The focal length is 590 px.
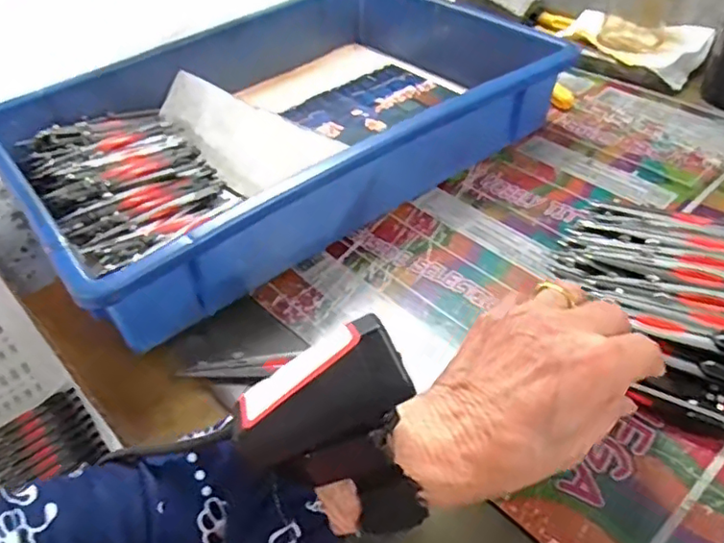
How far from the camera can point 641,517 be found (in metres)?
0.290

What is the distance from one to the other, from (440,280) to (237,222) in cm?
14.7

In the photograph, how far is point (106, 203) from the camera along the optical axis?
435 millimetres

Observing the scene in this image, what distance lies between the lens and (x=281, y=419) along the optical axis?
0.701 feet

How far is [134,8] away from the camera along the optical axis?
0.865 metres

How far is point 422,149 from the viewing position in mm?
437

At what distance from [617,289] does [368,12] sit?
0.429 metres

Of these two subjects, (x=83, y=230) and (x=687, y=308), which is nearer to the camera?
(x=687, y=308)

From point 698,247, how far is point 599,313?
0.472 feet

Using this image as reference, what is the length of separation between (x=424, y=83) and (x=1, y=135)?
39.2 centimetres

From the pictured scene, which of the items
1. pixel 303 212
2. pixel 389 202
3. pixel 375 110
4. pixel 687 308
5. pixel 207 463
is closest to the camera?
pixel 207 463

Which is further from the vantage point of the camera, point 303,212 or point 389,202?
point 389,202

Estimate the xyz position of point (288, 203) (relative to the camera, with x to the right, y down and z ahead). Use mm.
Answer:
(-47, -43, 367)

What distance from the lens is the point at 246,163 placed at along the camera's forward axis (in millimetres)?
492

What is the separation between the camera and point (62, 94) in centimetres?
48.9

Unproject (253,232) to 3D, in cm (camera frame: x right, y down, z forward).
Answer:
(-6.8, -2.5, 36.2)

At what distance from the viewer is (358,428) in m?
0.213

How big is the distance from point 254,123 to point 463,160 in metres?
0.176

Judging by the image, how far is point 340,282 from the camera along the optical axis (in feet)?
1.351

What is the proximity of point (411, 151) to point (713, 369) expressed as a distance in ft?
0.753

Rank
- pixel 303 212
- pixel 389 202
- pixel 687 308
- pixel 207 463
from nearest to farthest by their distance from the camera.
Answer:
pixel 207 463 → pixel 687 308 → pixel 303 212 → pixel 389 202

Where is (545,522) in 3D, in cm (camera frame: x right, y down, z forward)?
(8.7, 11.9, 28.8)

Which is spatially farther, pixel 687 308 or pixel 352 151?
pixel 352 151
